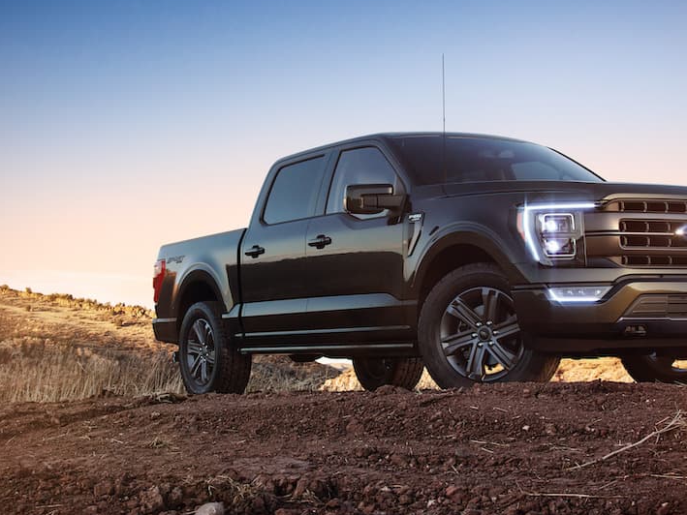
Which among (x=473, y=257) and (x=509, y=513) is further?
(x=473, y=257)

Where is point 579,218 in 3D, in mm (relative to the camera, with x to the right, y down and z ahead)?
(1605, -266, 6709)

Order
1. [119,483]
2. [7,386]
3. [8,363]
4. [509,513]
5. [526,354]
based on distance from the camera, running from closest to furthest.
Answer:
[509,513] → [119,483] → [526,354] → [7,386] → [8,363]

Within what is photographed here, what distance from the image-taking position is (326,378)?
20.1 meters

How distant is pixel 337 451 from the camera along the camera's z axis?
540 cm

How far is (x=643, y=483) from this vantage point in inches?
173

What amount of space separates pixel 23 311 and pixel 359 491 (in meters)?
22.9

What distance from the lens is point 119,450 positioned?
19.8 ft

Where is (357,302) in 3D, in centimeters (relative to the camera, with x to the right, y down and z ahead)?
(11, 37, 820)

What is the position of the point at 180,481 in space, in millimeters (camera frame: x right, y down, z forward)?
(-768, 1060, 4724)

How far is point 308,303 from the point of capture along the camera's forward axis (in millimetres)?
8786

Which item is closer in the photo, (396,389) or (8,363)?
(396,389)

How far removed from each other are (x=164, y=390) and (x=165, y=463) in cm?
693

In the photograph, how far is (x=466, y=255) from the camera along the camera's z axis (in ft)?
24.5

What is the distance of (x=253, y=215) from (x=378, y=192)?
104 inches

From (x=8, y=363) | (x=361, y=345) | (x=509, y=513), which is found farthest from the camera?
(x=8, y=363)

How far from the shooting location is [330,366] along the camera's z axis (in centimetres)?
2211

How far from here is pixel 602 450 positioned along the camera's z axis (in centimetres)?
506

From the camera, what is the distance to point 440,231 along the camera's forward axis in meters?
7.38

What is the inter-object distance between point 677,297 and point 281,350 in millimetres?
3849

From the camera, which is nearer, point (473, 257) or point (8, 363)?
point (473, 257)

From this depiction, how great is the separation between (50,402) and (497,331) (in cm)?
492

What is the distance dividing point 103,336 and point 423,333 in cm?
1681
